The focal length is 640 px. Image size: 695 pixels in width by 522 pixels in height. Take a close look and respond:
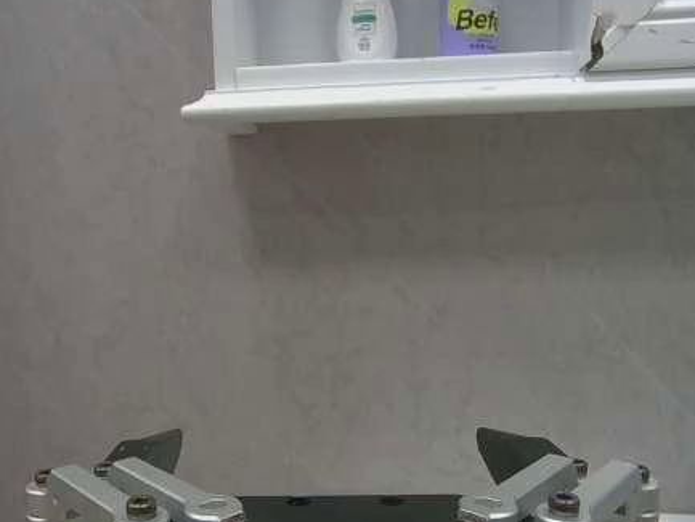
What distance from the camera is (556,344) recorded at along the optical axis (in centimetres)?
60.1

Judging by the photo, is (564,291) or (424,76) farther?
(564,291)

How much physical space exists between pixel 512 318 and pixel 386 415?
15.3cm

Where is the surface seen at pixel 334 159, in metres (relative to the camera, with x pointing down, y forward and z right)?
(-0.094, 0.596, -0.013)

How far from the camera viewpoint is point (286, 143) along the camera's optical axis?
23.54 inches

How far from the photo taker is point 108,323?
631 mm

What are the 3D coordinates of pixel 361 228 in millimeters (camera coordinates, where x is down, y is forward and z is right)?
(-30, 602, 13)

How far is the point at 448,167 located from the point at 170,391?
1.160 feet

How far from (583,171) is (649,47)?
0.460ft

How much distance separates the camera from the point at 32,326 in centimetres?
63.7

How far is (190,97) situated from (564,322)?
1.349 ft

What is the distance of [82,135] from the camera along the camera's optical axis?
2.004 ft

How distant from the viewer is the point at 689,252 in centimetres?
58.2

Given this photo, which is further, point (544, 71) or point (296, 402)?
point (296, 402)

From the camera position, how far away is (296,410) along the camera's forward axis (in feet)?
2.06

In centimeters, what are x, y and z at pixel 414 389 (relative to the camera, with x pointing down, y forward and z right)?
(12.6, 61.6, 6.5)

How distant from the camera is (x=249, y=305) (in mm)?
618

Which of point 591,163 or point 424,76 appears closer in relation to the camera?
point 424,76

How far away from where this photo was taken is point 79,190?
0.62 metres

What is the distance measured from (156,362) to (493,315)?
338 millimetres

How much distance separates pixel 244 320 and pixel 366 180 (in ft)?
0.59
